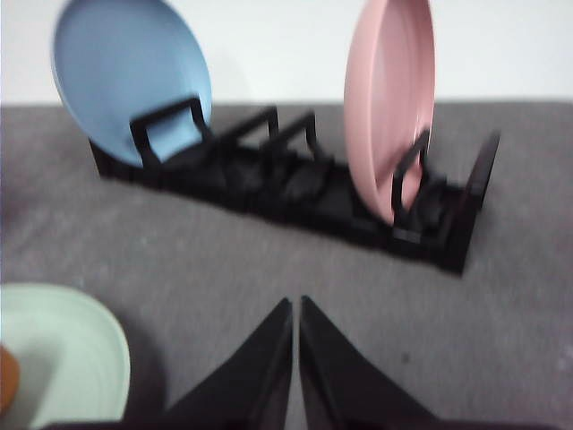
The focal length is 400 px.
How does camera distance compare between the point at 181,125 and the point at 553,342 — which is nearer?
the point at 553,342

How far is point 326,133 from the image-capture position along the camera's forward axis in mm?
577

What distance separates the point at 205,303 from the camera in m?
0.294

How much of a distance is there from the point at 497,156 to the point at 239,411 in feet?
1.654

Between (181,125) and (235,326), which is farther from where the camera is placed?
(181,125)

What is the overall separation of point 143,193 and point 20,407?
248 millimetres

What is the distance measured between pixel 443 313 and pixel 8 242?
0.371 metres

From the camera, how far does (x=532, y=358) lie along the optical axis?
248mm

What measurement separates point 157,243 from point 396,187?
0.210 meters

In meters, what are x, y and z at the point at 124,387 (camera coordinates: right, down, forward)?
(-0.087, 0.089, 0.208)

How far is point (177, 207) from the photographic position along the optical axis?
41.0 cm

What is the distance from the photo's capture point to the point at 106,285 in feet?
1.030

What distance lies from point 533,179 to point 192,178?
363mm

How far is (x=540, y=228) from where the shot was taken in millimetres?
362

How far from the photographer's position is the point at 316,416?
8.8 centimetres

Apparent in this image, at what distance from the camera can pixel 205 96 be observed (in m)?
0.517

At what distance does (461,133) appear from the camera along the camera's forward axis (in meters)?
0.558

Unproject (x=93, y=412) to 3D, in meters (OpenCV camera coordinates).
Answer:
(-0.108, 0.107, 0.220)

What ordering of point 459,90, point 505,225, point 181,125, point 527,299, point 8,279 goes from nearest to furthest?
point 527,299 < point 8,279 < point 505,225 < point 181,125 < point 459,90

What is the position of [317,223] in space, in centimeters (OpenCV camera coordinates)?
(2.0, 0.9, 35.8)

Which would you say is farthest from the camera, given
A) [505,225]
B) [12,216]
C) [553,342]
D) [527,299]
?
[12,216]

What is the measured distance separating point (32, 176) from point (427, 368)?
0.470 m

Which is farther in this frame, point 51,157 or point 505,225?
point 51,157
